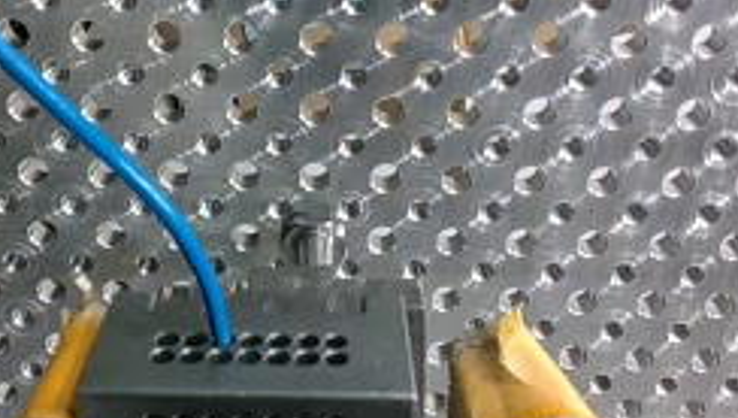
Comparing the point at column 261, row 334 and the point at column 727, row 40, the more distant object is the point at column 727, row 40.
The estimated depth of the point at column 49, row 204 from the camera is 260 mm.
The point at column 352, row 389 is at a depth of 120 mm.
